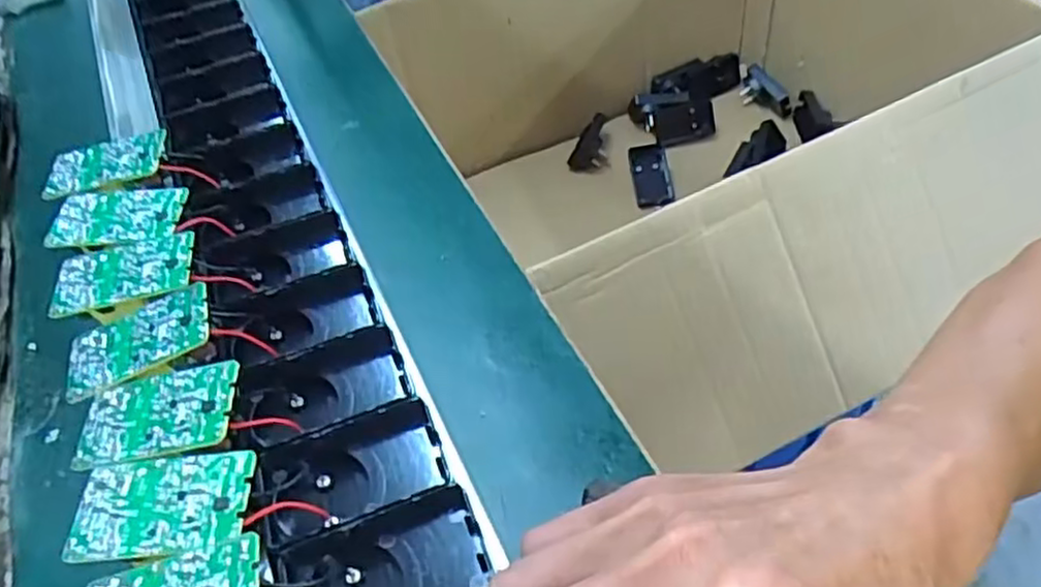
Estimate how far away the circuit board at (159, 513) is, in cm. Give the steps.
Opposite edges: (75, 517), (249, 497)
Physical span: about 6.3 cm
Span in pixels = sqrt((249 - 75)^2 + (517 - 497)^2) = 175 px
Focal length: about 740 px
Distance = focal length * physical span / span in pixels = 740 * 6.3 / 175 = 26.6 cm
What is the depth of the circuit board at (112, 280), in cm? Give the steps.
Opposite edges: (54, 290), (191, 260)
Physical span: about 6.6 cm
Span in pixels = sqrt((191 - 54)^2 + (290 - 260)^2) = 140 px
Distance = focal length * physical span / span in pixels = 740 * 6.6 / 140 = 34.9 cm
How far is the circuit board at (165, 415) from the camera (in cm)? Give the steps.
Opposite edges: (71, 467), (238, 363)
Physical span: about 7.7 cm
Span in pixels = sqrt((238 - 71)^2 + (467 - 363)^2) = 197 px
Distance = focal length * physical span / span in pixels = 740 * 7.7 / 197 = 28.9 cm
